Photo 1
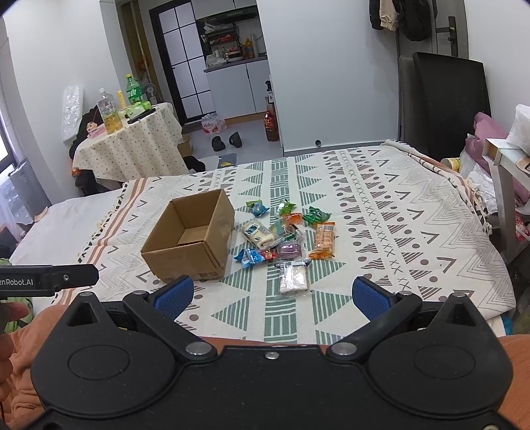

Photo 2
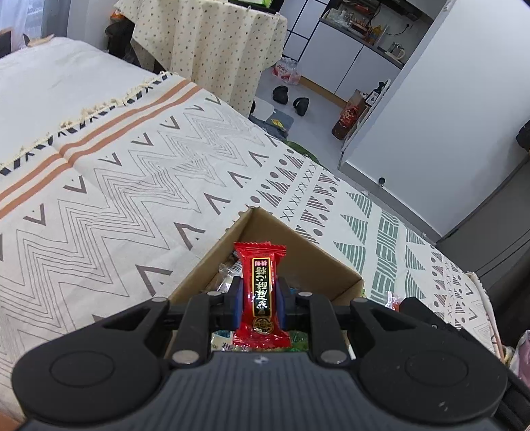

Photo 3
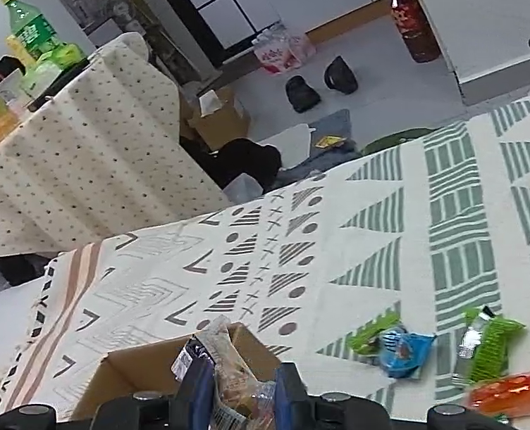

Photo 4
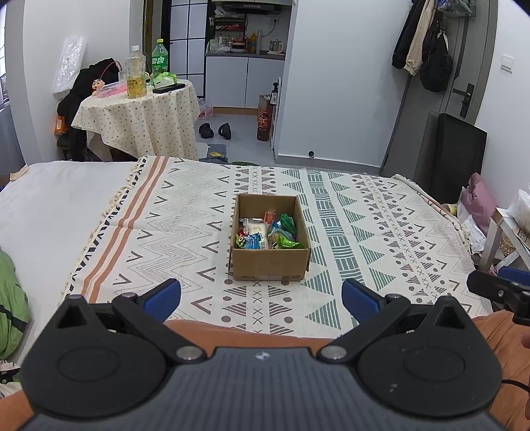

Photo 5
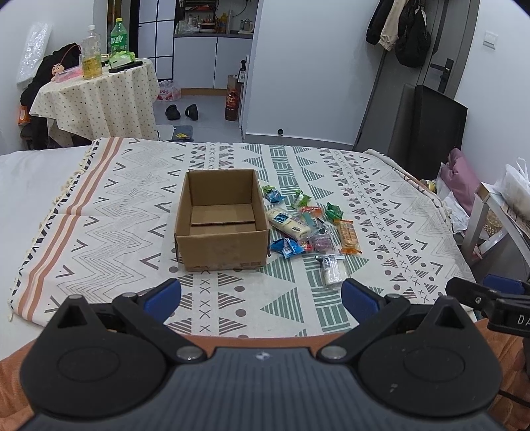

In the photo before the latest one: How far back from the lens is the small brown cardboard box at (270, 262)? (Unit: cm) 47.1 centimeters
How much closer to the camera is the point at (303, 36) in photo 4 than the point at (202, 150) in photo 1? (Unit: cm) 107.3 centimeters
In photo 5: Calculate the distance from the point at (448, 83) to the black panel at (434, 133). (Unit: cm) 44.4 centimeters
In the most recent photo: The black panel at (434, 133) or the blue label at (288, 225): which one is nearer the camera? The blue label
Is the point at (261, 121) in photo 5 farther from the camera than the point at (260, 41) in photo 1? No
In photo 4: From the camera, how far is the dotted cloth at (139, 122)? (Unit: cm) 83.8 centimeters
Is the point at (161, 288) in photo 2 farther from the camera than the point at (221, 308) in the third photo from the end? No
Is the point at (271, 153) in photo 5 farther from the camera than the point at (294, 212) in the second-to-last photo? Yes
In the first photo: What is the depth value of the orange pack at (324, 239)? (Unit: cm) 49.2 centimeters
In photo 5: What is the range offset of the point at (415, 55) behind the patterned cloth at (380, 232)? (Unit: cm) 37.4 centimeters
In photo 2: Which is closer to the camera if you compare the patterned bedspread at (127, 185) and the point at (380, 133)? The patterned bedspread at (127, 185)
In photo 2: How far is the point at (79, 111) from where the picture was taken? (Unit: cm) 38.9 centimeters
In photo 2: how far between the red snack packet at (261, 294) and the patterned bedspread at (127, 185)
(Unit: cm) 30.5 centimeters
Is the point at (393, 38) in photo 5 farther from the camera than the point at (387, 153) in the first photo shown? Yes
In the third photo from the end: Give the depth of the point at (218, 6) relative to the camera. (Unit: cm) 317.0 centimeters
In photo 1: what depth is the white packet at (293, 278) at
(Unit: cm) 42.5 centimeters
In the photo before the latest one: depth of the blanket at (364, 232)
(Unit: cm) 67.4 centimeters
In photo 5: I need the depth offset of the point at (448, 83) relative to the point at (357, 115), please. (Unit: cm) -85.8 centimeters
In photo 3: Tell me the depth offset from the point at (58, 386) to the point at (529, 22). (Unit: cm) 65.4 centimeters
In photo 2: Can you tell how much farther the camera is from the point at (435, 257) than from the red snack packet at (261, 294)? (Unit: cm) 40.3 centimeters
